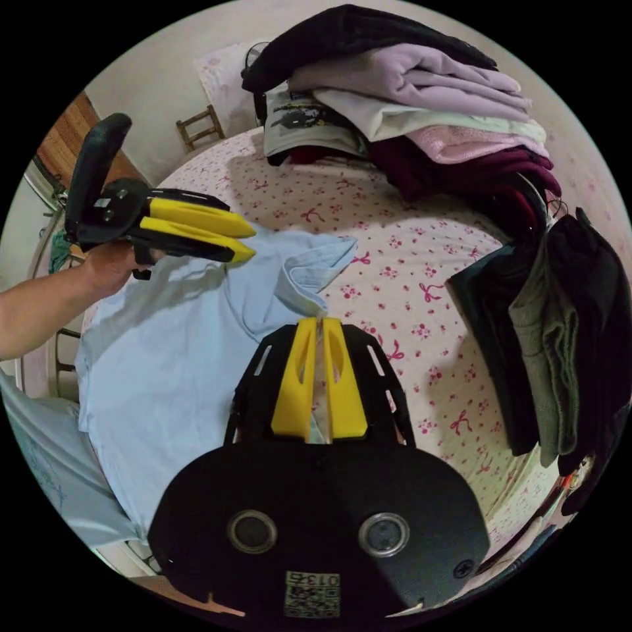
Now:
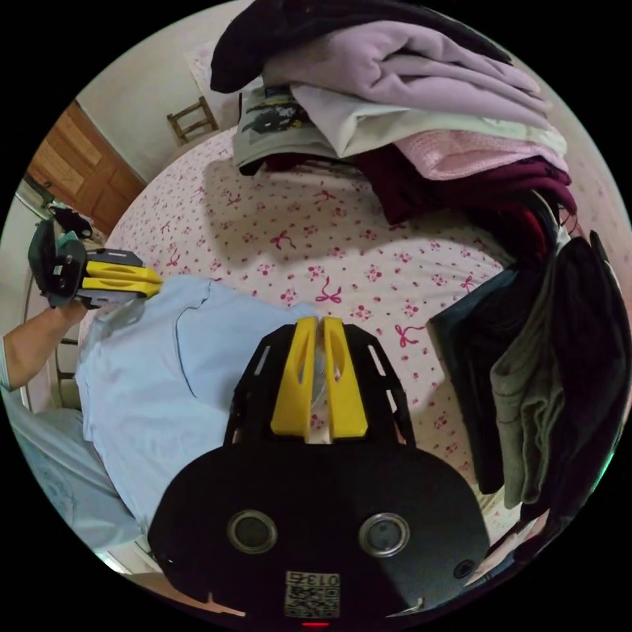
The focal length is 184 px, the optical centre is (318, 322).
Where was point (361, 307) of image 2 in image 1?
[387, 268]
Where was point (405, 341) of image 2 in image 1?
[429, 297]
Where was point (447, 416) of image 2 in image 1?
[475, 369]
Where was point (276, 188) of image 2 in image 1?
[301, 177]
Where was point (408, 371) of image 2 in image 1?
[436, 324]
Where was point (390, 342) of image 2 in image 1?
[416, 297]
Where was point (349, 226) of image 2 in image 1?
[370, 206]
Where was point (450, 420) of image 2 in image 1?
[478, 373]
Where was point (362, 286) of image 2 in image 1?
[386, 251]
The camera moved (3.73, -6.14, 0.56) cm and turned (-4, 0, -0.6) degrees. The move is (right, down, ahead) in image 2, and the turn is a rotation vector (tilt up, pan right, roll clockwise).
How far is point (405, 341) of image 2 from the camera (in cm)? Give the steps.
In image 1: (429, 297)
Lens distortion: too large to triangulate
Estimated depth ≈ 18.3 cm
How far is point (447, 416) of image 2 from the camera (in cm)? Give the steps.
In image 1: (475, 369)
Lens distortion: too large to triangulate
Estimated depth ≈ 16.3 cm
